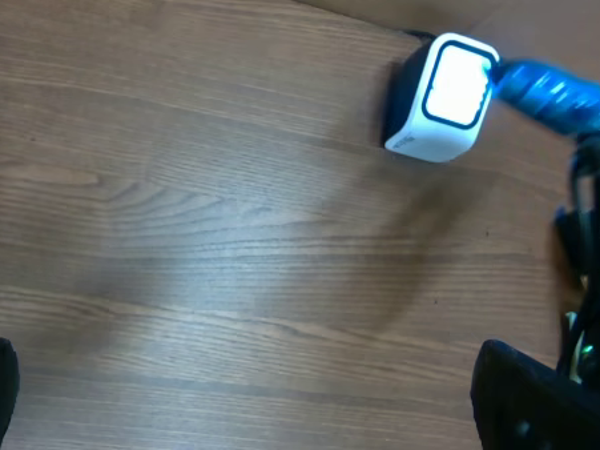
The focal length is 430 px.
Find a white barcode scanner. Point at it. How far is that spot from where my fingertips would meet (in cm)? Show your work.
Where the fingertips would meet: pixel (235, 364), depth: about 9.5 cm
White barcode scanner: pixel (439, 97), depth: about 46.0 cm
Ahead = object depth - fingertip depth = 46.0 - 9.5 = 36.5 cm
Right of the fingertips: about 21.5 cm
Down from the fingertips: about -15.6 cm
Straight-line distance = sqrt(ahead^2 + right^2 + down^2) = sqrt(36.5^2 + 21.5^2 + (-15.6)^2) = 45.1 cm
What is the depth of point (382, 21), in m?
0.533
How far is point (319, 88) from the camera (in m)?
0.511
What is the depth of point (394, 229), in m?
0.513
